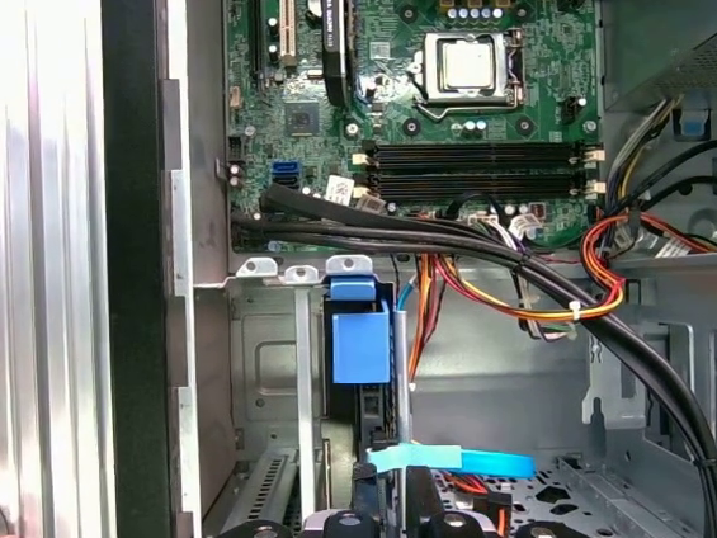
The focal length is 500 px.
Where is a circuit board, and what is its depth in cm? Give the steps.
Position in the image: (282, 119)
Opposite edges: (226, 95), (595, 85)
Size in pixels = sqrt((595 - 226)^2 + (95 - 85)^2) = 369 px
Physical size: about 24.4 cm
Depth = focal length * physical size / size in pixels = 500 * 24.4 / 369 = 33.1 cm
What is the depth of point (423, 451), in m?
0.18
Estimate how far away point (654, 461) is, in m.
0.28
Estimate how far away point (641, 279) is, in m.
0.29
